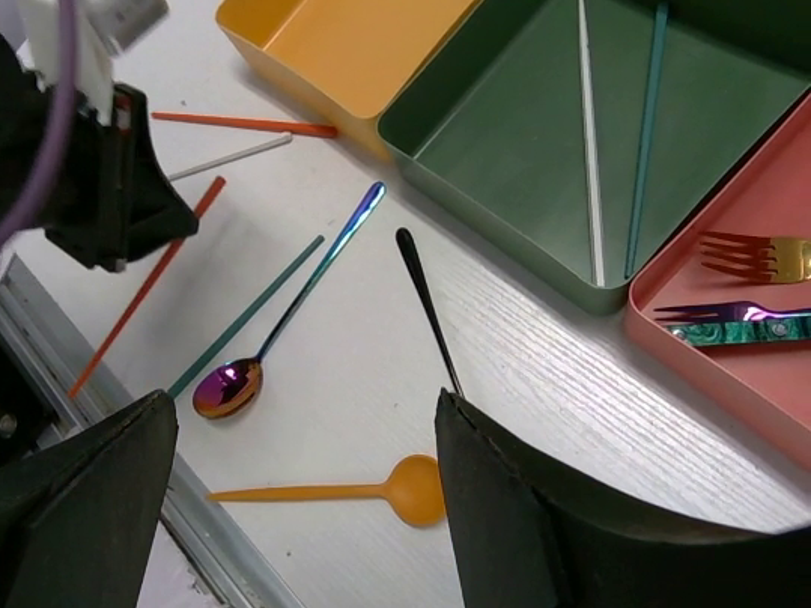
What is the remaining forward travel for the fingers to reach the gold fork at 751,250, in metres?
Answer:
0.163
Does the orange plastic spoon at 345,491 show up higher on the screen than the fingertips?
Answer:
no
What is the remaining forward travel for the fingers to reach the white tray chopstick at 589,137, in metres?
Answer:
0.259
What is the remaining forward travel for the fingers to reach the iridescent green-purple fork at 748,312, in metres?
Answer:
0.133
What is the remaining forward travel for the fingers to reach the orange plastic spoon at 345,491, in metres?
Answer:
0.082
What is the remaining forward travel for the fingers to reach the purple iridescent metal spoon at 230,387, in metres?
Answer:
0.148
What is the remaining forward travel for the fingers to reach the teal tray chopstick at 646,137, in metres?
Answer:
0.246
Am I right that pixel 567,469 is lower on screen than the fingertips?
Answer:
yes
